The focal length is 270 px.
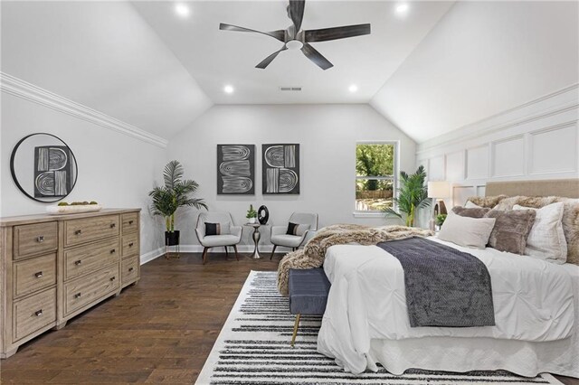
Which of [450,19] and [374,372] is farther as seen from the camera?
[450,19]

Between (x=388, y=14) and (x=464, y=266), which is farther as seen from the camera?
(x=388, y=14)

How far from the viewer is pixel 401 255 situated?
213cm

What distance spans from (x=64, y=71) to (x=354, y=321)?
12.2 ft

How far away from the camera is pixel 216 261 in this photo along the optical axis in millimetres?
4910

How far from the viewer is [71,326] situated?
2539 millimetres

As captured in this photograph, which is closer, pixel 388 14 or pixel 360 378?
pixel 360 378

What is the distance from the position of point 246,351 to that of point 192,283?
1.91 meters

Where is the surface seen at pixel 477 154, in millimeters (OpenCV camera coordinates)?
(2717, -556, 3887)

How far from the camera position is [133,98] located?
3926 mm

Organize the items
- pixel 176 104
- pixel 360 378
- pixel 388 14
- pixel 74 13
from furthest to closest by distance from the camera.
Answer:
1. pixel 176 104
2. pixel 388 14
3. pixel 74 13
4. pixel 360 378

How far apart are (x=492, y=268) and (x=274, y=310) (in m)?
1.98

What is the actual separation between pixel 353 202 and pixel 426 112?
7.21 ft

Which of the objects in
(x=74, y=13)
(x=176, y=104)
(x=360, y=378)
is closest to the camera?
(x=360, y=378)

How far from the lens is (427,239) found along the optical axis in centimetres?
293

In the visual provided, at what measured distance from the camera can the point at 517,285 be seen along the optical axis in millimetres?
1889

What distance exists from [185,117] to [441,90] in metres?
4.49

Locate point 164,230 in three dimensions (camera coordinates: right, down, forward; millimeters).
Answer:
(-2621, 785, 5617)

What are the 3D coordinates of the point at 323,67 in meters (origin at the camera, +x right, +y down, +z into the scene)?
(0.39, -1.46, 3.12)

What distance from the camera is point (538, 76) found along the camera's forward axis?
8.68ft

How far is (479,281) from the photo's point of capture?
6.20 ft

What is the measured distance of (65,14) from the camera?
2.42 meters

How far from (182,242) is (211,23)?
13.8 ft
